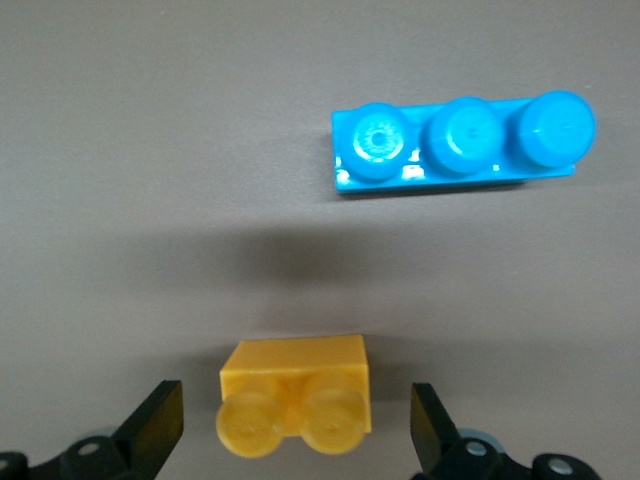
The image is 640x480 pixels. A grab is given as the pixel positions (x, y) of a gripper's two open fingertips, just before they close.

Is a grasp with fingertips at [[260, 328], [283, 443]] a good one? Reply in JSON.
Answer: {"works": true}

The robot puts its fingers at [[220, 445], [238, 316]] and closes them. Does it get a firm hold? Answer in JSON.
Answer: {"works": true}

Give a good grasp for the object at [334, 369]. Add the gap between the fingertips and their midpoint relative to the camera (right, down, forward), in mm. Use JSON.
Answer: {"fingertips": [[293, 333], [300, 439]], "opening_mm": 50, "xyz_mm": [-12, 64, 175]}

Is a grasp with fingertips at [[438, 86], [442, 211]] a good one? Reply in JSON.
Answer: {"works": true}

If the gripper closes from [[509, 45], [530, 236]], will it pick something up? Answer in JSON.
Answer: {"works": true}

